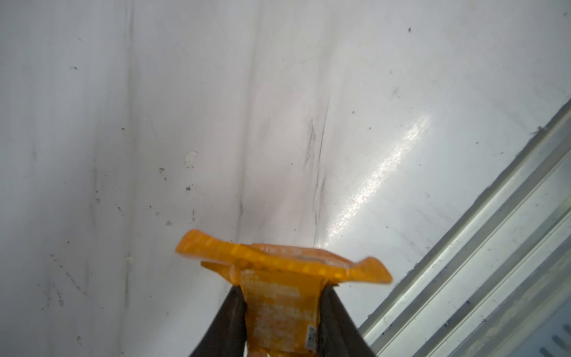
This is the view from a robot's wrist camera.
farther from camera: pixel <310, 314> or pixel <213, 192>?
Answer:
I think pixel <213, 192>.
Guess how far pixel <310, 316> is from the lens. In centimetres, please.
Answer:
Roughly 7.6 centimeters.
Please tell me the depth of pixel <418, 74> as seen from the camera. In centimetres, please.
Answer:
13.6 centimeters.
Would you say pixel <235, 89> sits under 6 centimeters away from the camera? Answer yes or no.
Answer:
No.
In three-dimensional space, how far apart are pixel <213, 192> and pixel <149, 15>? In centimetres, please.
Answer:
Just about 12.7 centimeters.
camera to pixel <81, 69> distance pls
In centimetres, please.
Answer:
Approximately 14.9 centimeters.
